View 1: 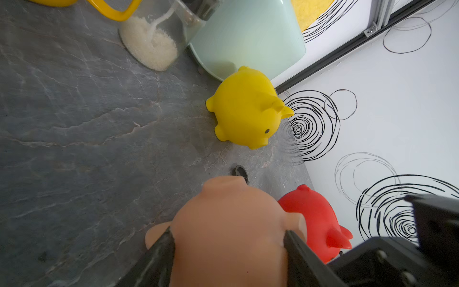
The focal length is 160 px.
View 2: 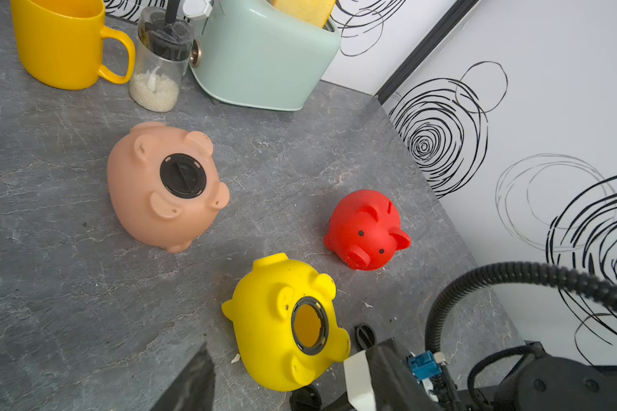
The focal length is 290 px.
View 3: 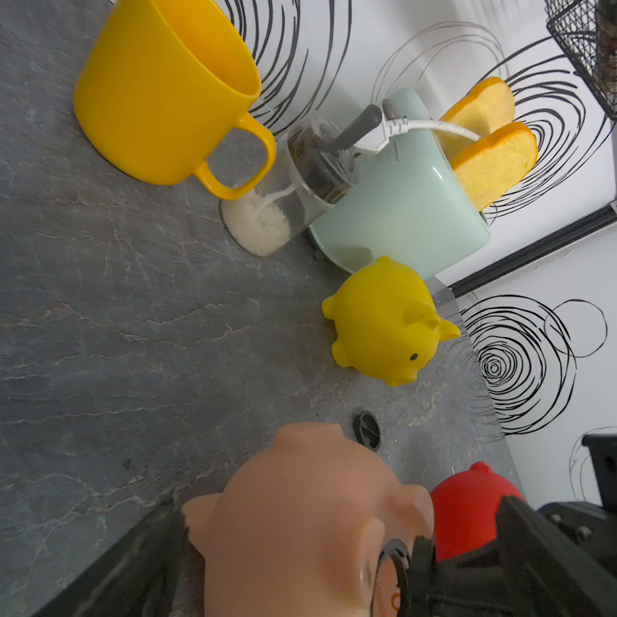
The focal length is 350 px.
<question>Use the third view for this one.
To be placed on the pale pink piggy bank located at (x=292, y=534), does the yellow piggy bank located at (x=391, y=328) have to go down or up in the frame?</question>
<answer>down</answer>
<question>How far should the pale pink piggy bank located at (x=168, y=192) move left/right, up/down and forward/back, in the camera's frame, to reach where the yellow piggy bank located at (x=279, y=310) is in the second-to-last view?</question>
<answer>right 10.0 cm, down 9.3 cm and back 1.4 cm</answer>
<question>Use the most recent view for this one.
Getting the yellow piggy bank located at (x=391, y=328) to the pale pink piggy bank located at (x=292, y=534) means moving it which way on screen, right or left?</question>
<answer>left</answer>
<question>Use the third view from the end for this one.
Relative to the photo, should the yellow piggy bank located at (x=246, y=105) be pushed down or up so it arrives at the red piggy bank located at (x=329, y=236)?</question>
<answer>down</answer>
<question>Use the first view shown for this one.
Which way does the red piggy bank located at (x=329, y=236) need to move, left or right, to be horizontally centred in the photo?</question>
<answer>left</answer>
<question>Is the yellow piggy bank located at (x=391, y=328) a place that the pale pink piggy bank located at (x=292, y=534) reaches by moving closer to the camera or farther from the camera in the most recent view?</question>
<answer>farther</answer>
